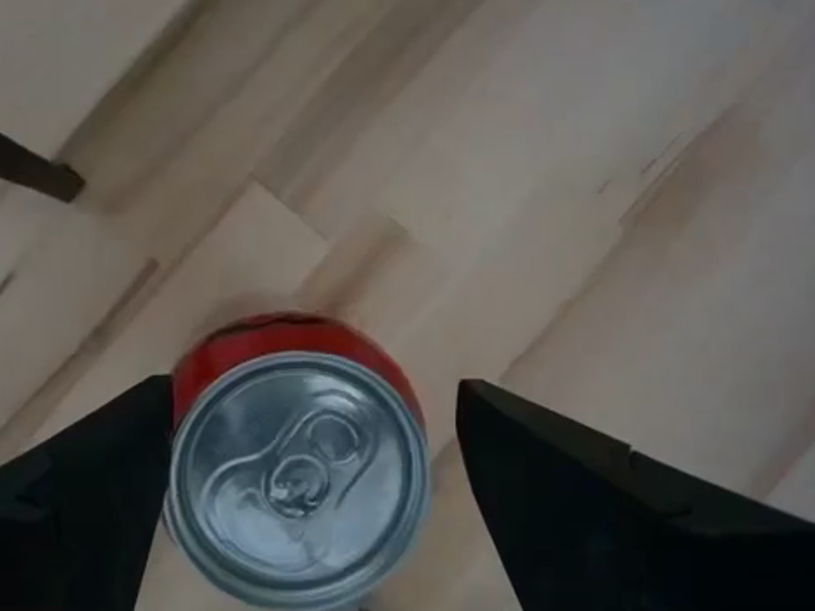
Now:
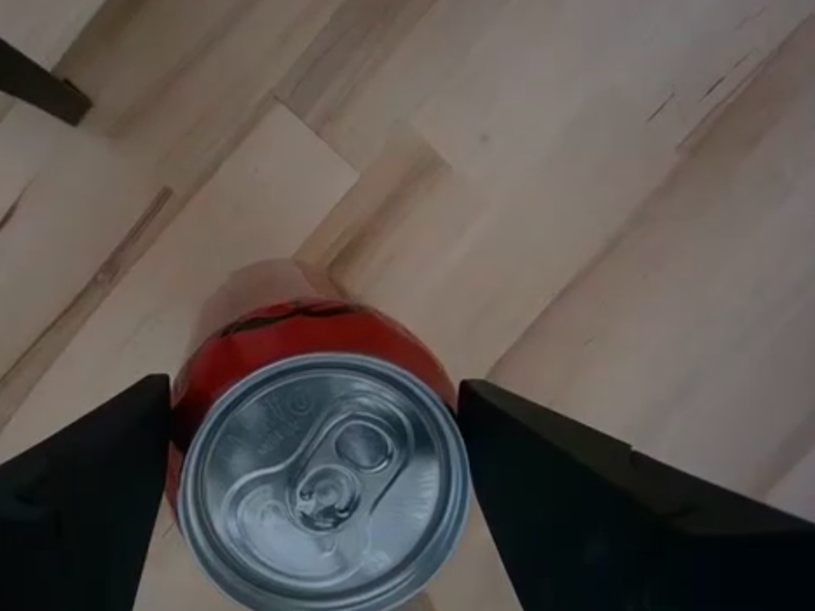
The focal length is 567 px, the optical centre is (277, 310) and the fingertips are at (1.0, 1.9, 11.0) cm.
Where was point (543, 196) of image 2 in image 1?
[503, 265]
